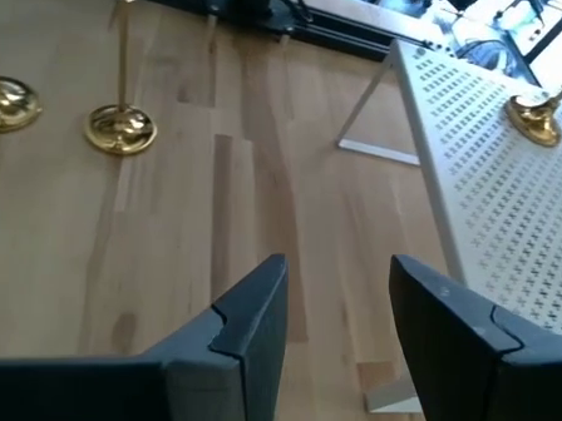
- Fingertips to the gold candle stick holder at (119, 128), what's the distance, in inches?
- approx. 14.5 inches
